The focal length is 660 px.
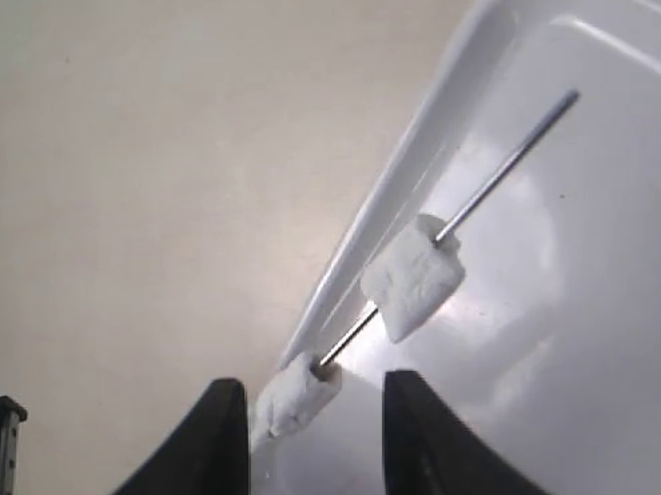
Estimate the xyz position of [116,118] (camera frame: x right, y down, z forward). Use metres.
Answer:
(-0.131, -0.079, 0.399)

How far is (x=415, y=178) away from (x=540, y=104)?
1.98 inches

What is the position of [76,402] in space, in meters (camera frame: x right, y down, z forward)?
(-0.180, 0.110, 0.465)

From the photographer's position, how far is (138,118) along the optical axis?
0.380 m

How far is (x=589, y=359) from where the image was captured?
196 mm

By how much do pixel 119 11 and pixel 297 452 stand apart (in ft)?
0.902

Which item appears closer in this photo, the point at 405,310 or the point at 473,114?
the point at 405,310

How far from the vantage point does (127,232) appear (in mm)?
397

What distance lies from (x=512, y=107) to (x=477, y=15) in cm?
3.1

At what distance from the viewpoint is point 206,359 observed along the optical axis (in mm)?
343

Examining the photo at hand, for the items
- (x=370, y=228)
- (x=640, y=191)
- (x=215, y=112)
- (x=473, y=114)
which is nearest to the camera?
(x=640, y=191)

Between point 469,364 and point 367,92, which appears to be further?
point 367,92

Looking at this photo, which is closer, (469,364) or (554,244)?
(554,244)

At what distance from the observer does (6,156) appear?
0.541 meters

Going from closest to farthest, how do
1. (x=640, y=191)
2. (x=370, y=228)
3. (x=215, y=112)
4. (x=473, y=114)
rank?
(x=640, y=191) → (x=473, y=114) → (x=370, y=228) → (x=215, y=112)

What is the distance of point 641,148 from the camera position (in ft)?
0.601

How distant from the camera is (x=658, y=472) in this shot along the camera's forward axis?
0.184 m

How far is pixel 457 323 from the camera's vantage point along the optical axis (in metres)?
0.227

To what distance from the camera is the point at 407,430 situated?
0.096 metres

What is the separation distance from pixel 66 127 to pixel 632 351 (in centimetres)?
39.3

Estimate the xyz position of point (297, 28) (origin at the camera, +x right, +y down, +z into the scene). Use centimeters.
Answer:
(-1.4, -9.3, 28.0)

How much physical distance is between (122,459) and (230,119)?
23.8 centimetres

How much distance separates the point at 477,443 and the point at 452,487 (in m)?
0.013
